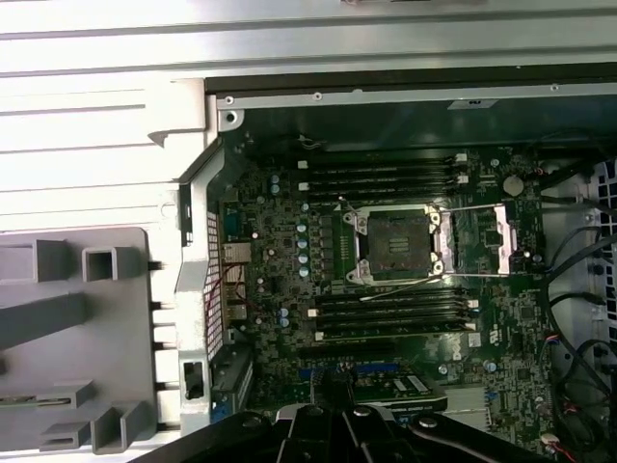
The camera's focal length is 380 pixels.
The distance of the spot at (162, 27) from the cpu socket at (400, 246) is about 12.7 inches.
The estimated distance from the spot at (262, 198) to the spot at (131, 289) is 6.2 inches.
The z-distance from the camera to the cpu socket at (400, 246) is 14.2 inches.
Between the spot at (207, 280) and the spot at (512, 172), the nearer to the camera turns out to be the spot at (207, 280).
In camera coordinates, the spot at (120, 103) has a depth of 14.9 inches.
